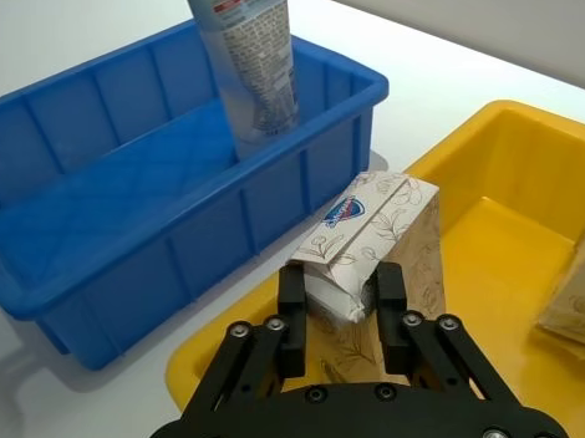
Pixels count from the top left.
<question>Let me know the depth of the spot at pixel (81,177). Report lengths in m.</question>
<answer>Approx. 0.36 metres.</answer>
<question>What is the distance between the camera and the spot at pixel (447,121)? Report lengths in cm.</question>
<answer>Approx. 36 centimetres.</answer>
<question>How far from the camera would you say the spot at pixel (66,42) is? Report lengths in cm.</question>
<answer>Approx. 52 centimetres.</answer>
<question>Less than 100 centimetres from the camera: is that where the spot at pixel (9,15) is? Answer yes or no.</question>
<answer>Yes.</answer>
